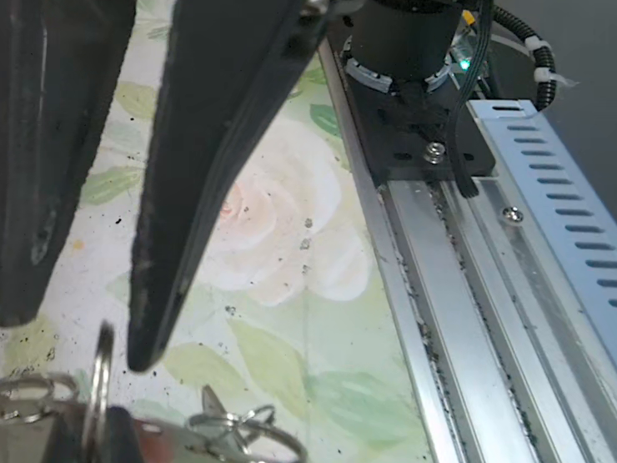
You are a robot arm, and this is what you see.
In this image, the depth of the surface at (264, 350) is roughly 0.31 metres.
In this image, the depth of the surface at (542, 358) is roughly 0.34 metres.
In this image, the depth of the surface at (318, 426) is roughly 0.29 metres.
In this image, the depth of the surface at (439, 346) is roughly 0.33 metres.
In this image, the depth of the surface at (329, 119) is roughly 0.42 metres.
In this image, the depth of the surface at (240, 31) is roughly 0.07 metres.
